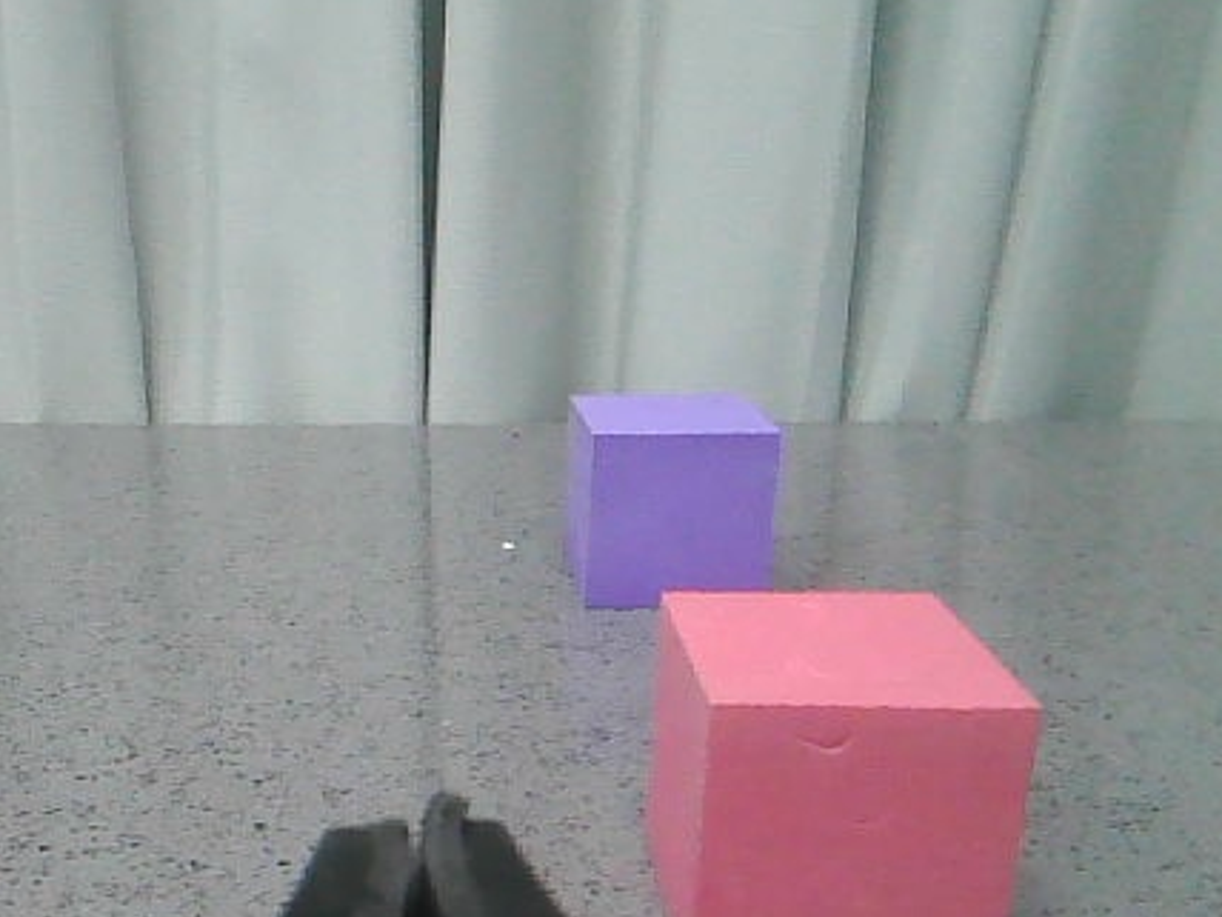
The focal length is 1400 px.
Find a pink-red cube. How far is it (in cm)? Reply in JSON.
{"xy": [843, 732], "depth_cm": 25.0}
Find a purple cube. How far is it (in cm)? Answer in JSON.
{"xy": [672, 481], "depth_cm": 44.9}
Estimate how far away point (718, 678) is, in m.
0.259
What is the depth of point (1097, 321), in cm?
70.9
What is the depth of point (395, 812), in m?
0.342
